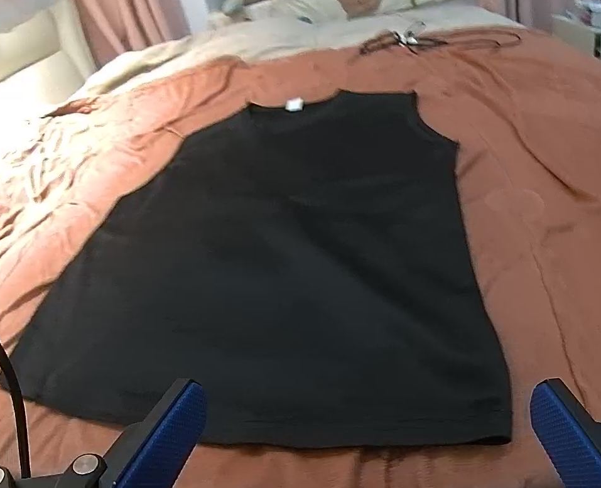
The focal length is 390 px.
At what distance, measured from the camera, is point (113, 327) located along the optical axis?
37.0 centimetres

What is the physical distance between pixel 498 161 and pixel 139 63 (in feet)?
4.19

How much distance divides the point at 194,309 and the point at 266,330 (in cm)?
8.2

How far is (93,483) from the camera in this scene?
0.224 ft

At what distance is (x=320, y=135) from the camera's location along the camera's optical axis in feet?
1.84

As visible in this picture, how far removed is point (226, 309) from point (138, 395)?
0.348 feet

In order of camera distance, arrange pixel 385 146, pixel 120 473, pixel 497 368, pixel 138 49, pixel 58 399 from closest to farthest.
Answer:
pixel 120 473, pixel 497 368, pixel 58 399, pixel 385 146, pixel 138 49

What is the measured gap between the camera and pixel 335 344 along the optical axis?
0.918 ft

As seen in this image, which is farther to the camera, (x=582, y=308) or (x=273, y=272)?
(x=273, y=272)

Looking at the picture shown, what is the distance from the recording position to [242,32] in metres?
1.26

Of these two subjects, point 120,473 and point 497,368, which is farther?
point 497,368

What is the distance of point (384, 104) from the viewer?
0.59 metres

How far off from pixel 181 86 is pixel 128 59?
15.86 inches

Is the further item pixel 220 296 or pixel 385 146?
pixel 385 146

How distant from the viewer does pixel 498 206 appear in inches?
13.80

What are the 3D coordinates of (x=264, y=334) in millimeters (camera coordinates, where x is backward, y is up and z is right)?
(-308, -69, -29)

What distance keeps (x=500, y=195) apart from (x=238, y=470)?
1.101 feet

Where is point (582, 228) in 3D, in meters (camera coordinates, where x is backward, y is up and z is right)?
(-0.305, 0.019, 0.254)

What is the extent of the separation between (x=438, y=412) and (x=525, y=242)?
173 millimetres

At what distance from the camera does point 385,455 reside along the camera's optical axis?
0.689 ft

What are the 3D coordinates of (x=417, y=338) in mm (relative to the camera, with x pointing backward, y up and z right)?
(-262, -64, 79)

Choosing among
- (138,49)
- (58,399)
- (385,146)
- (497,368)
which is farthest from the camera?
(138,49)

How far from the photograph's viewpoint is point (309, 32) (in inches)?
51.03
